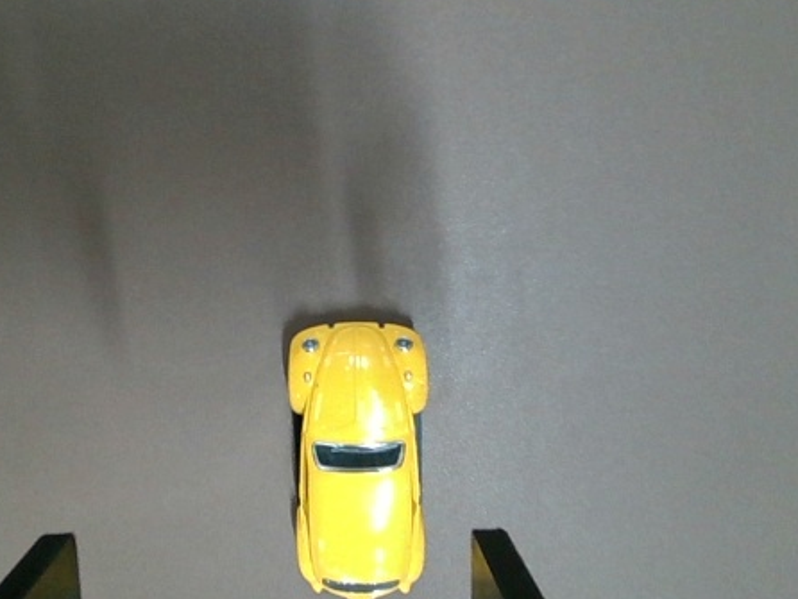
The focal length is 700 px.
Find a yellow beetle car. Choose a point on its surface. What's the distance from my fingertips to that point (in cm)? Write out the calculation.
Where the fingertips would meet: pixel (277, 542), depth ≈ 16.4 cm
Yellow beetle car: pixel (356, 376), depth ≈ 21.3 cm
Ahead = object depth - fingertip depth = 21.3 - 16.4 = 4.9 cm
Right of the fingertips ≈ 2.1 cm
Down from the fingertips ≈ -3.3 cm
Total distance = sqrt(ahead^2 + right^2 + down^2) = sqrt(4.9^2 + 2.1^2 + (-3.3)^2) = 6.3 cm
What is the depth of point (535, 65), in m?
0.216
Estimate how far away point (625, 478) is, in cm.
24.5
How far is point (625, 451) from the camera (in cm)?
24.3
